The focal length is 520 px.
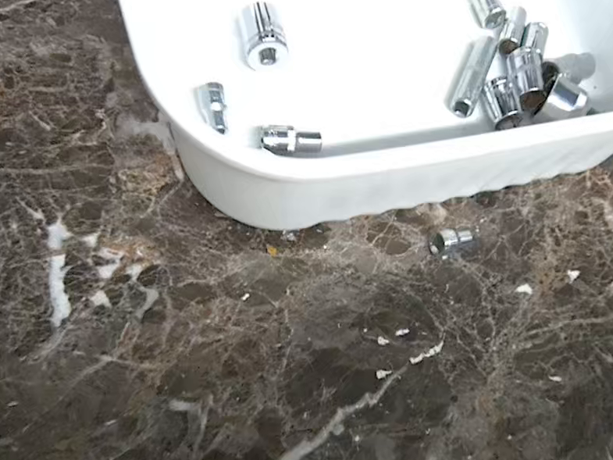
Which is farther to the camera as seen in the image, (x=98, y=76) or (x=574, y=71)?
(x=574, y=71)

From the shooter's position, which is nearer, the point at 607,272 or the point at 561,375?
the point at 561,375

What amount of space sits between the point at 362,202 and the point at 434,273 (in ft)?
0.17

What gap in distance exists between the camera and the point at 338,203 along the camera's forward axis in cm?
19.8

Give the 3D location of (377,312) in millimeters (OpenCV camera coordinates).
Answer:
(31, 33, 217)

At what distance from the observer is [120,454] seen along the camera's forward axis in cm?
18.2

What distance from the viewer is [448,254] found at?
0.23 m

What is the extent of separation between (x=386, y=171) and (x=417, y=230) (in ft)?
0.23

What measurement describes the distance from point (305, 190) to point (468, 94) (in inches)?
4.84

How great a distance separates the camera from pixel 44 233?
0.21 m

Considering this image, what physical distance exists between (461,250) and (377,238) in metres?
0.04

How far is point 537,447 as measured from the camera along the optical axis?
0.656 ft

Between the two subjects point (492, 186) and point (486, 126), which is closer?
point (492, 186)

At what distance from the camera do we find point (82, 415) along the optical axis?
18.6 centimetres

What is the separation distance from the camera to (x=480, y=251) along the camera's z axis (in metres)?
0.24

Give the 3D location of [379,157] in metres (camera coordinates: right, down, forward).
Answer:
(0.025, -0.021, 0.172)

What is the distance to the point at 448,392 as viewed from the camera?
205 millimetres

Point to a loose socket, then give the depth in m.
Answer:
(451, 240), 0.235 m

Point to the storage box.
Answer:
[400,193]
